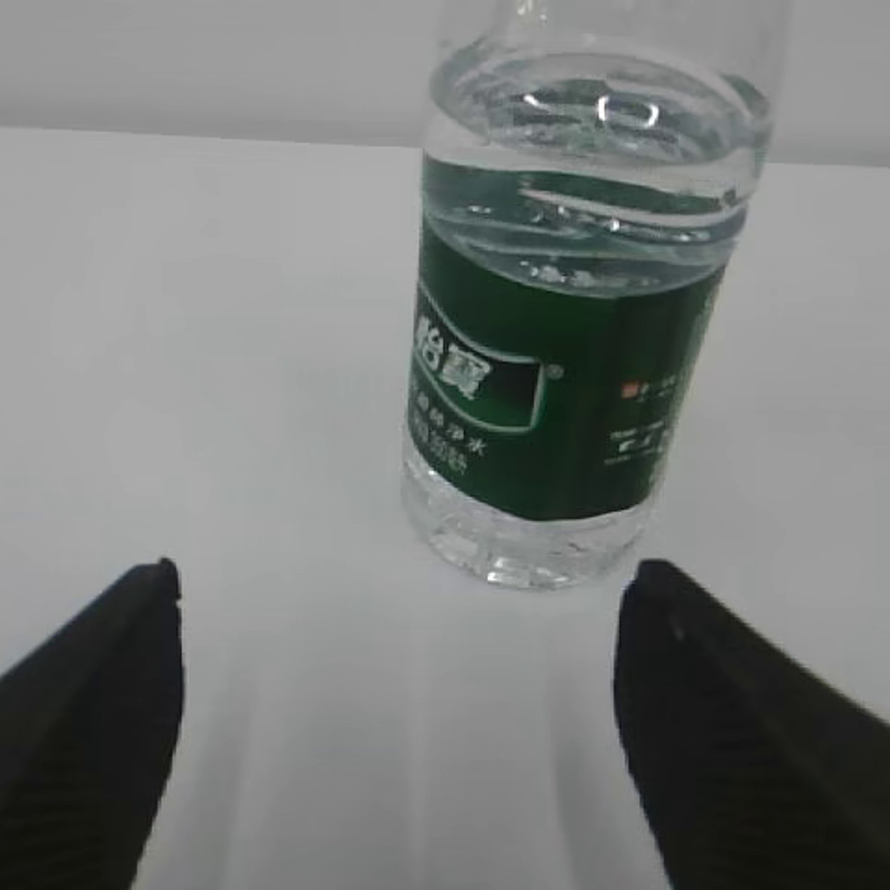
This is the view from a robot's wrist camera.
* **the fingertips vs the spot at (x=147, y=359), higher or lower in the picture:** lower
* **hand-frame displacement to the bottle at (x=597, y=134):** right: 3.3 cm; up: 5.4 cm; forward: 4.8 cm
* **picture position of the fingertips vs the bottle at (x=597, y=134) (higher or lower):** lower
